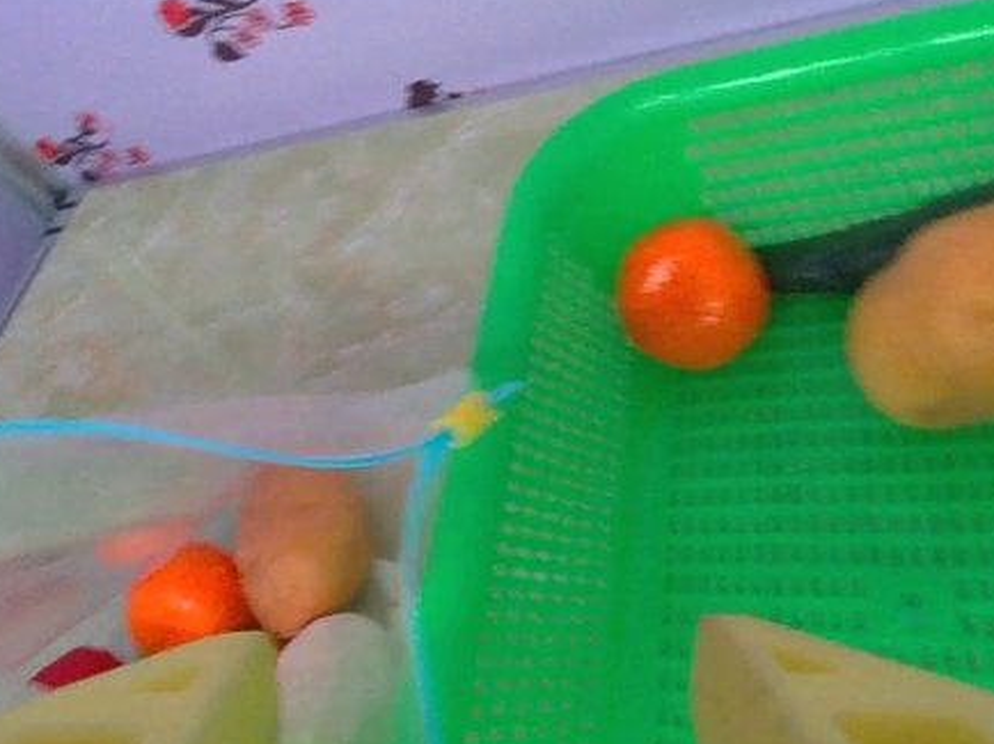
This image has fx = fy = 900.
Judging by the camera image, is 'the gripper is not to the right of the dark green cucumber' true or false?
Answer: true
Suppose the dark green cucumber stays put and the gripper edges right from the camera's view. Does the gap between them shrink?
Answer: yes
